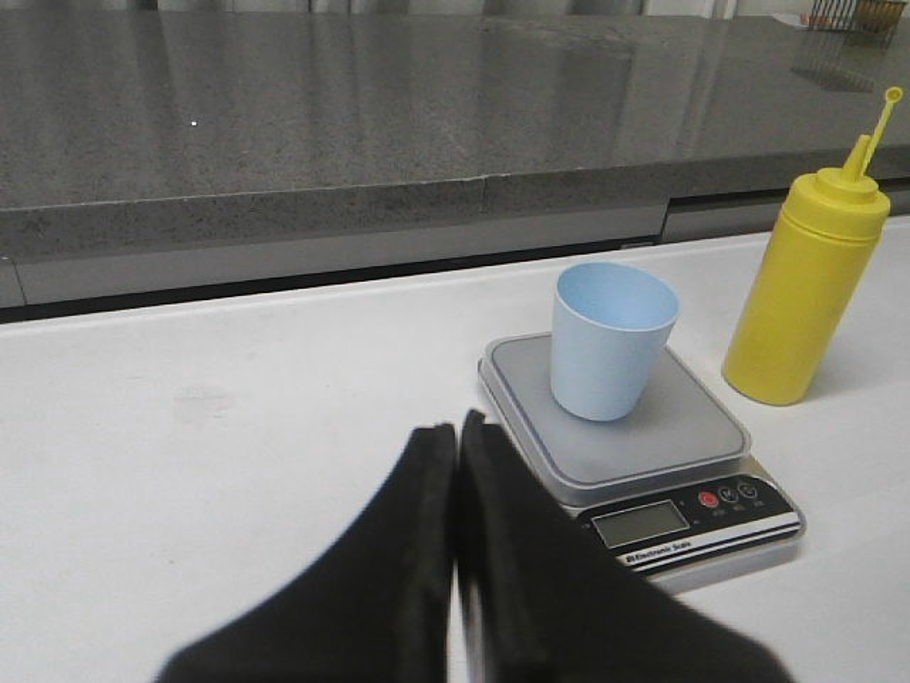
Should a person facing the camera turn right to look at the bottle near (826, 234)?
No
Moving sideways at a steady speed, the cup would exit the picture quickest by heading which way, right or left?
Right
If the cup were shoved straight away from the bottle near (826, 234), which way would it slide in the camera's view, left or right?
Left
